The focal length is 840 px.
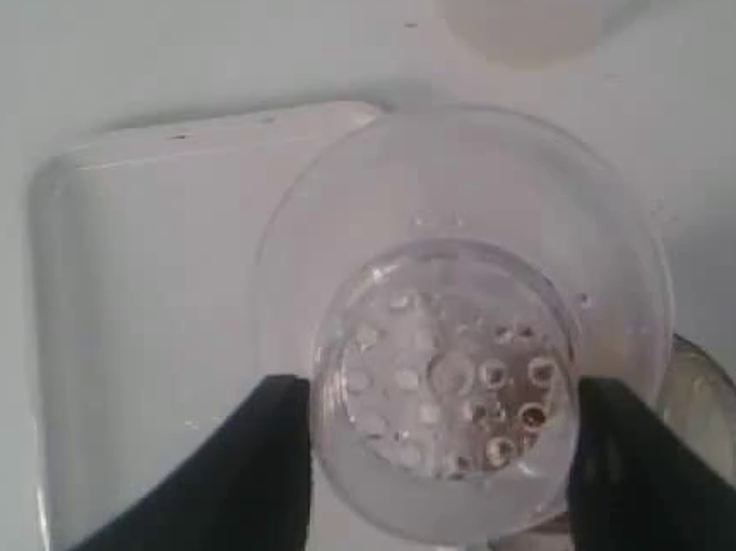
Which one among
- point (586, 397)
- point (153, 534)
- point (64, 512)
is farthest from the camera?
point (64, 512)

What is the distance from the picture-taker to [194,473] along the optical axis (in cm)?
9.2

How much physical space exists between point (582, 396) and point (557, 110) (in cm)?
31.8

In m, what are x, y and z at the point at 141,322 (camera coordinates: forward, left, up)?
(0.403, 0.104, -0.021)

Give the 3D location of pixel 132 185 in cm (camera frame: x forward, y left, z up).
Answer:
(40.9, 11.2, 4.3)

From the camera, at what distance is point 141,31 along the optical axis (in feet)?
1.369

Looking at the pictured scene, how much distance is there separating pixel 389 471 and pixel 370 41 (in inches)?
13.03

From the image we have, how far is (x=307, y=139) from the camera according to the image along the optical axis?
0.408m

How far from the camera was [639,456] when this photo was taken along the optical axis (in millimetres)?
92

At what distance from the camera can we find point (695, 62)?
15.99 inches

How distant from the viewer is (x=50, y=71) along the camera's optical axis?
0.417 metres

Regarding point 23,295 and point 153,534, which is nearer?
point 153,534

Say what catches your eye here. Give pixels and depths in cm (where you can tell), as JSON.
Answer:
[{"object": "cap", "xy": [466, 213]}, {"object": "tray", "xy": [142, 291], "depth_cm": 40.4}]

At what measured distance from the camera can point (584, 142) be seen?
1.324ft

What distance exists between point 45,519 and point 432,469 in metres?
0.328

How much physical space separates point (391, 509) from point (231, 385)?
0.293m

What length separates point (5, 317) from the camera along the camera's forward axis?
40.7 cm

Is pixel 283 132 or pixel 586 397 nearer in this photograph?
pixel 586 397
